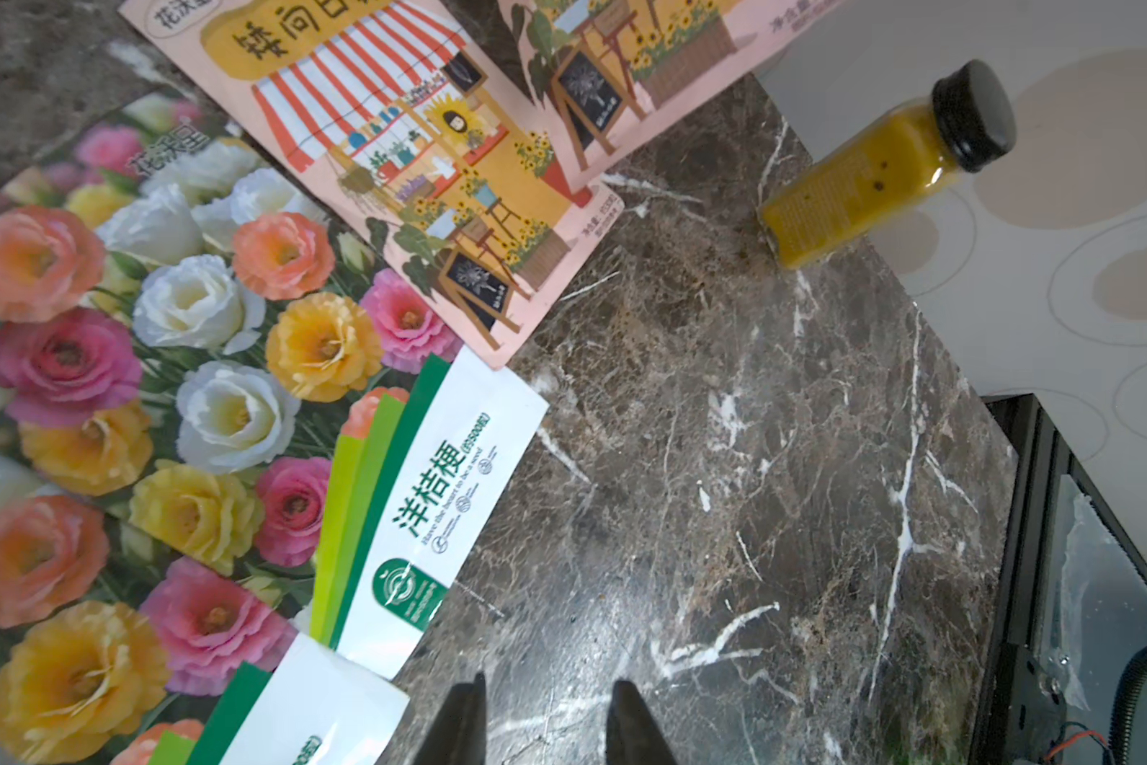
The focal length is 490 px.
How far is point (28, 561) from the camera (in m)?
0.130
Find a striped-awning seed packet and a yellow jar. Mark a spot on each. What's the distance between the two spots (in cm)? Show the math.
Striped-awning seed packet: pixel (363, 88), depth ≈ 19.8 cm
Yellow jar: pixel (949, 133), depth ≈ 21.4 cm
Offset across the image ≈ 25.3 cm
Depth offset = 21.4 − 19.8 = 1.6 cm
Distance = √(offset across the image² + depth offset²) = √(25.3² + 1.6²) = 25.4 cm
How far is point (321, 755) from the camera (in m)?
0.152
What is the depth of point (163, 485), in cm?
14.5
